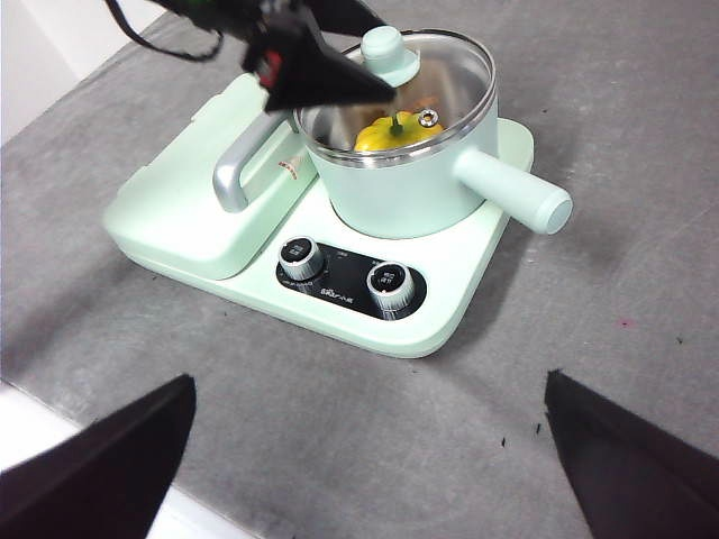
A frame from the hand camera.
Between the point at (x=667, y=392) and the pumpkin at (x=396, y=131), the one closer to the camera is the point at (x=667, y=392).
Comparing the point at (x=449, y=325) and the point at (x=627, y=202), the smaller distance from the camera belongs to the point at (x=449, y=325).
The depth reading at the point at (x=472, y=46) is 39.3 cm.
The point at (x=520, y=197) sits 33.2 cm from the camera.
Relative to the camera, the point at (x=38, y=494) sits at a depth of 7.4 cm.
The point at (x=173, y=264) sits 44.9 cm from the camera.
